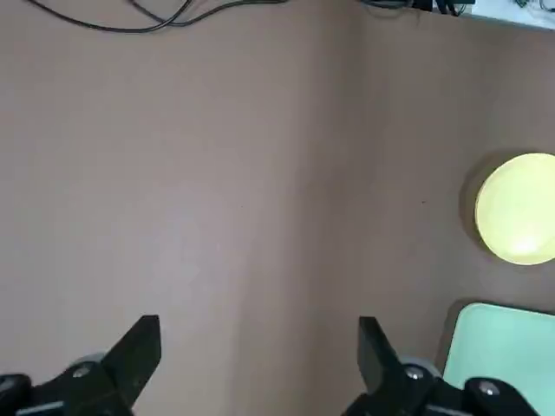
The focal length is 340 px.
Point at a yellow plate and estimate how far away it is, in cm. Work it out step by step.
Position in the image: (515, 201)
Opposite edges: (515, 158), (515, 263)
Size in pixels = 263 − 158 = 105 px
True size ≈ 17.6 cm
Depth = focal length × true size ÷ size in pixels = 340 × 17.6 ÷ 105 = 57.0 cm
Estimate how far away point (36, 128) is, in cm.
53.0
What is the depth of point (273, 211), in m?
0.556
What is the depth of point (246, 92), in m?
0.536
